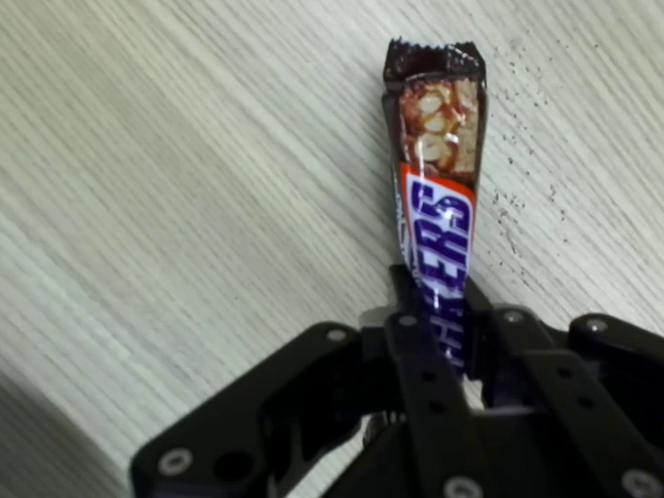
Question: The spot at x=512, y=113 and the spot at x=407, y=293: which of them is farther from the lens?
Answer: the spot at x=512, y=113

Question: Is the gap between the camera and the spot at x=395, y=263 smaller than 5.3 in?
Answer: no

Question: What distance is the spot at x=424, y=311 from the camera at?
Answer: 5.2 in

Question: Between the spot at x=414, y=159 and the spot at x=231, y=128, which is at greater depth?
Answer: the spot at x=231, y=128

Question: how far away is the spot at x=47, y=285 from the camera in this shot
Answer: 7.4 in

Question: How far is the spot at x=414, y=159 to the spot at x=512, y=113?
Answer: 2.1 in

